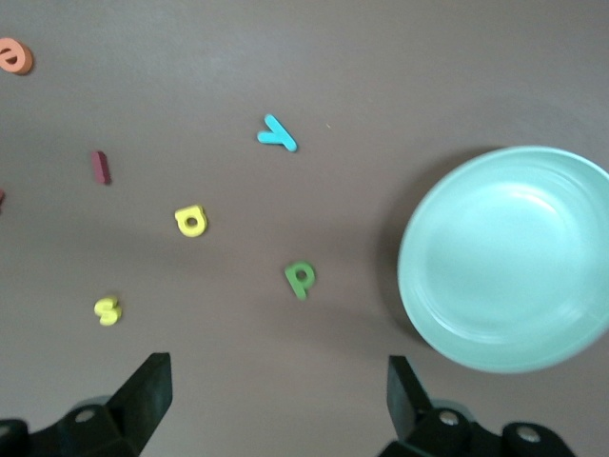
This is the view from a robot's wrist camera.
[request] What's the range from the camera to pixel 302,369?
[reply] 36.5 cm
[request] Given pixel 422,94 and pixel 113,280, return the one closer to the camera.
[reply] Pixel 422,94
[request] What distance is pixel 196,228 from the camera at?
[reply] 32.9 cm
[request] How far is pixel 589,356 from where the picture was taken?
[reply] 35.1 cm
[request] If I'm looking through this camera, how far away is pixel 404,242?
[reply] 30.7 cm
